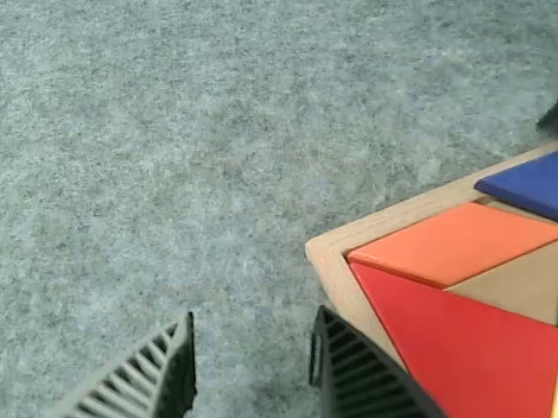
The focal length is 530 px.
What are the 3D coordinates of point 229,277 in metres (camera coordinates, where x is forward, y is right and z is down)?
(0.174, -0.016, 0.022)

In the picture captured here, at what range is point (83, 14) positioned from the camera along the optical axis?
253 mm

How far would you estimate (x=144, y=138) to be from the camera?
209 mm

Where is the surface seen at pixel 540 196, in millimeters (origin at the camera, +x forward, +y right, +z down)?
(180, 85, -4)

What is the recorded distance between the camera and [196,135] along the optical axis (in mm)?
208

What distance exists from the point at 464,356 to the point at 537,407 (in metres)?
0.02

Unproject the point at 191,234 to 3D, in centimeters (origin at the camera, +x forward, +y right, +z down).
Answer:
(18.3, -3.0, 0.9)

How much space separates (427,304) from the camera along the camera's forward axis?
0.527 feet

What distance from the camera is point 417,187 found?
0.19 metres

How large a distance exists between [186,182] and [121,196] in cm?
2.4

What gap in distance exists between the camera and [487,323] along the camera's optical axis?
156 mm

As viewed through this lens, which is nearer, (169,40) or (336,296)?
(336,296)

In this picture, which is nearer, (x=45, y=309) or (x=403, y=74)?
(x=45, y=309)

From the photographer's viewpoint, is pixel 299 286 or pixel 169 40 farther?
pixel 169 40

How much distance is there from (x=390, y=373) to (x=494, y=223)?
98 millimetres

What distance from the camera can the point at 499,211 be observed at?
17.9 cm

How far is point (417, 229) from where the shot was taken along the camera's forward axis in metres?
0.18

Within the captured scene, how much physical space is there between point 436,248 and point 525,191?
0.122ft

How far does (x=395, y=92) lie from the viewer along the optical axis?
0.697 ft

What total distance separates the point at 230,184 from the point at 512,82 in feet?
0.37

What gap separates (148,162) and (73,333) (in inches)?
2.72
